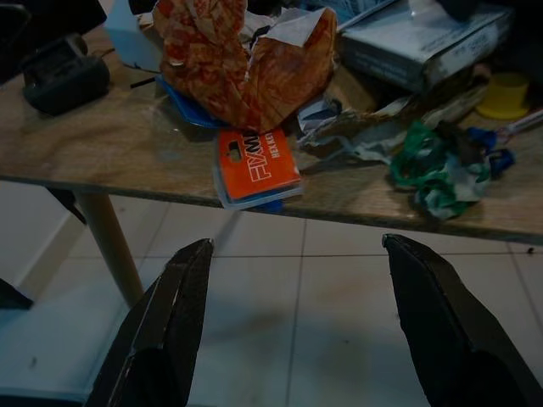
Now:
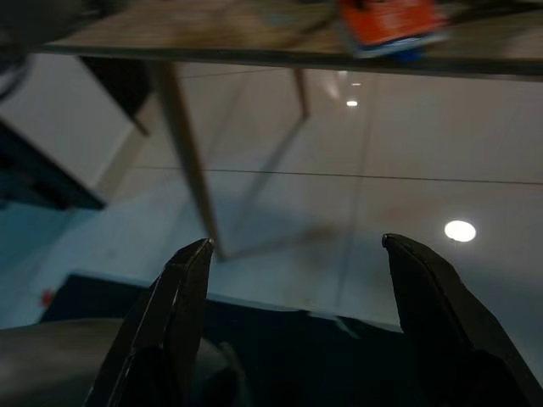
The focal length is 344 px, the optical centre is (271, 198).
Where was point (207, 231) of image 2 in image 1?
hidden
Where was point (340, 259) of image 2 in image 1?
[287, 345]
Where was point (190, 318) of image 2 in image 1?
on the gripper
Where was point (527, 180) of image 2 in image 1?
[452, 250]
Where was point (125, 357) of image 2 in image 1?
on the gripper
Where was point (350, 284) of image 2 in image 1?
[299, 373]
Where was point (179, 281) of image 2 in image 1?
on the gripper
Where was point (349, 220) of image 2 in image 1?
[294, 302]
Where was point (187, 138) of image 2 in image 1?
[112, 241]
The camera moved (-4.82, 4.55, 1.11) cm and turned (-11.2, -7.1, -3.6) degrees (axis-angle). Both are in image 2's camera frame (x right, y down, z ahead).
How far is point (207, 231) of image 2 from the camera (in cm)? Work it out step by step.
Match in image 1: hidden, so can't triangulate
Estimated depth ≈ 75.0 cm
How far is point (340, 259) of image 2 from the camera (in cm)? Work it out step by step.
Match in image 1: (287, 345)
Lens distortion: small
Without the rotation = (287, 345) rotated by (11.2, 7.1, 3.6) degrees = (321, 274)
Shift in x = 321 - 340 = -19 px
Pixels from centre = 321 - 271 = 50 px
Depth = (focal length · move right - pixels from centre · move ahead) / shift = (344 · (-4.82) - 50 · 1.11) / (-19) = (-1658.08 - 55.5) / (-19) = -1713.58 / (-19) = 90.2 cm
